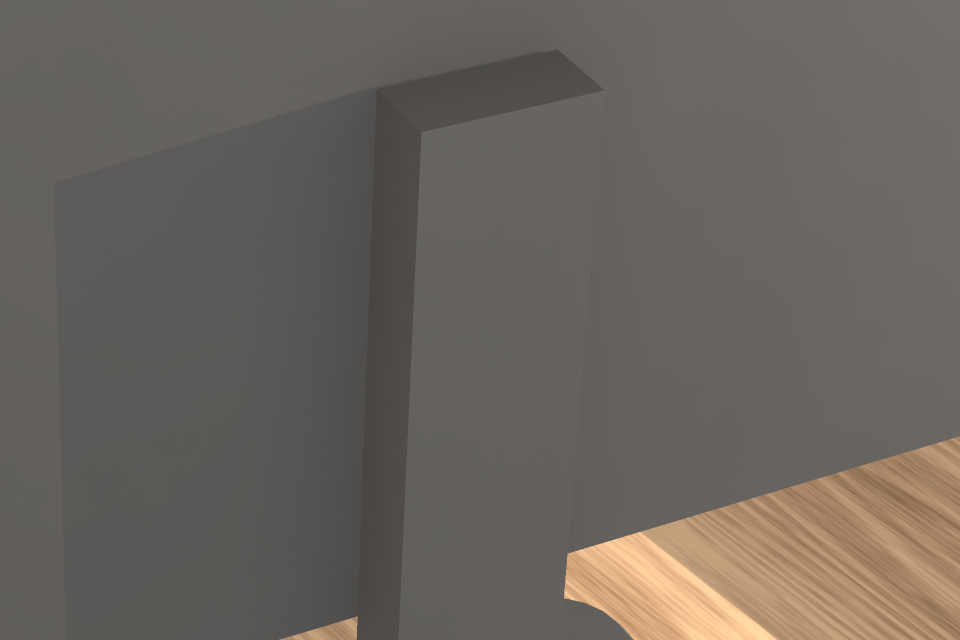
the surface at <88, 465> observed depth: 856 millimetres
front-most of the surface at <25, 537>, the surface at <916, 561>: The surface at <25, 537>
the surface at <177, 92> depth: 809 millimetres
